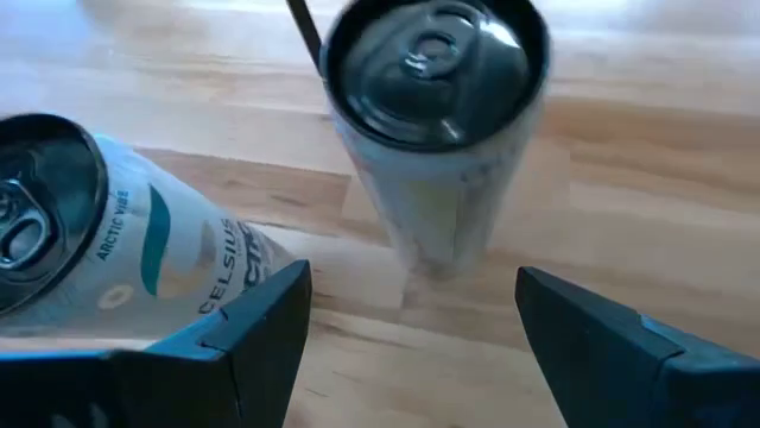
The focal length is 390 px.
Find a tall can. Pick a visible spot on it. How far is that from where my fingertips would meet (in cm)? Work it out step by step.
Where the fingertips would meet: pixel (425, 279), depth ≈ 10.9 cm
Tall can: pixel (127, 256), depth ≈ 9.7 cm
Forward = object depth - fingertip depth = 9.7 - 10.9 = -1.2 cm
Right of the fingertips ≈ -7.7 cm
Down from the fingertips ≈ -0.8 cm
Distance = √(forward² + right² + down²) = √((-1.2)² + (-7.7)² + (-0.8)²) = 7.8 cm
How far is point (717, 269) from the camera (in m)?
0.208
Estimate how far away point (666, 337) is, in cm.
6.6
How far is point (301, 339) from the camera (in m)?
0.094
